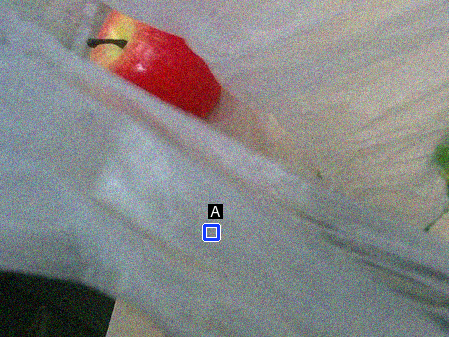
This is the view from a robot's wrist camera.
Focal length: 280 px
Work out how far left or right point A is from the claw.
3 millimeters left
